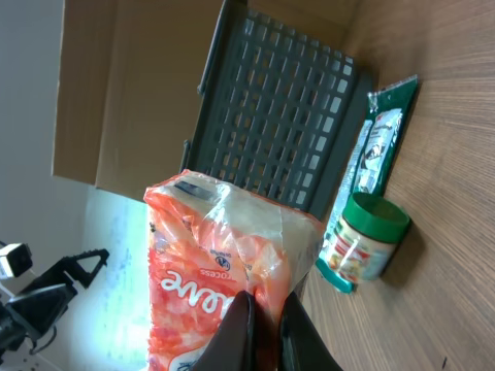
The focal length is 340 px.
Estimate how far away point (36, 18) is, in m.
1.681
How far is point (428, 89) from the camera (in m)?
0.396
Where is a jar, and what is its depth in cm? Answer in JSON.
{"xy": [372, 223], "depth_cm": 32.8}
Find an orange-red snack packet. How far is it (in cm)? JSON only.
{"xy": [235, 242], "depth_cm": 8.2}
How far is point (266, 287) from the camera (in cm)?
7.8
